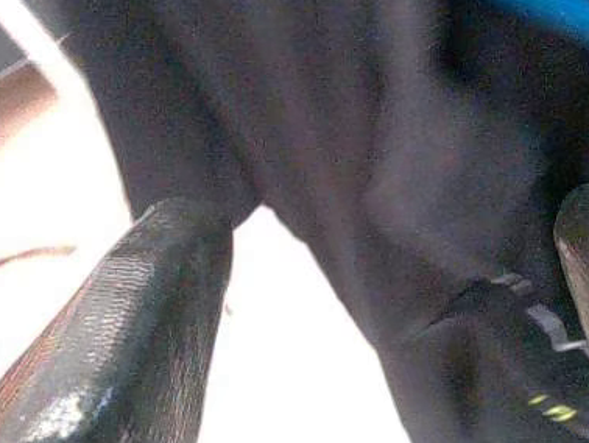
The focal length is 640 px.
Operator: What depth would a depth sensor at the camera report for the surface at (x=173, y=272) (cm)? Round it. Just the number.
Robot: 8
Operator: Tell me if the surface at (x=222, y=222) is farther away than the surface at (x=184, y=384). (yes/no)
Robot: yes
Operator: How far into the scene is the surface at (x=178, y=414), counting from the camera (cm)? Round it. Just the number.
Robot: 7
Operator: Calculate the distance from the surface at (x=175, y=240) to the surface at (x=178, y=414). (Unit: cm) Round it. Just the number.
Robot: 2
